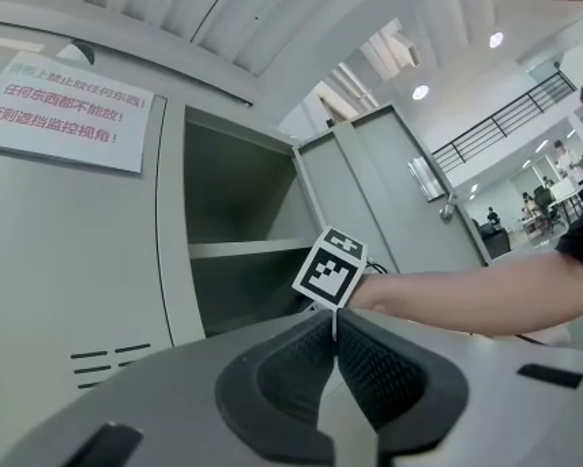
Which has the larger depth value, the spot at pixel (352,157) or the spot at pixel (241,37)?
spot at pixel (241,37)
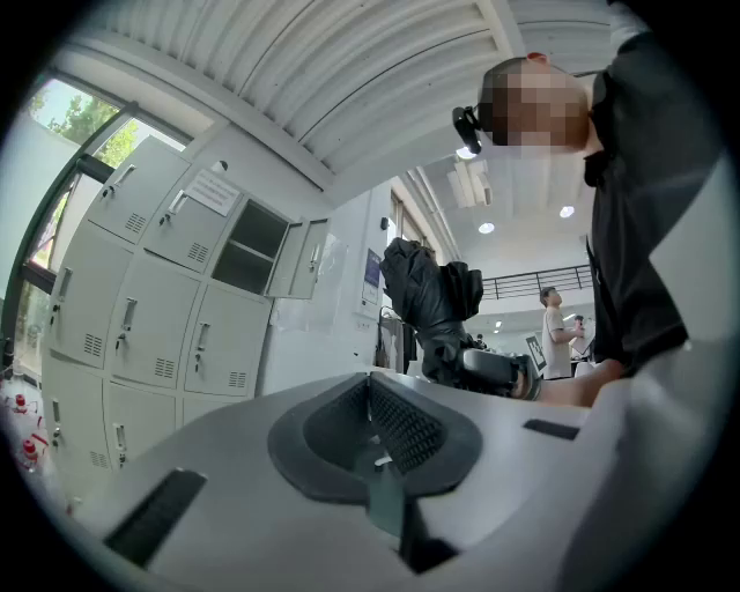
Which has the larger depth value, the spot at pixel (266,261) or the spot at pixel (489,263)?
spot at pixel (489,263)
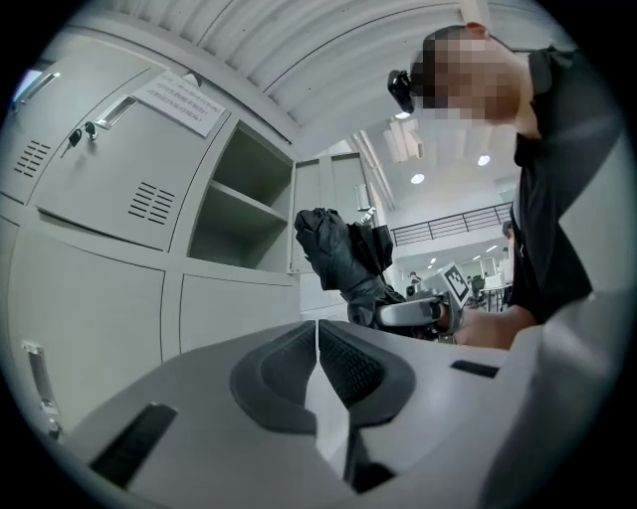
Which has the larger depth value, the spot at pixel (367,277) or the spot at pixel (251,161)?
spot at pixel (251,161)
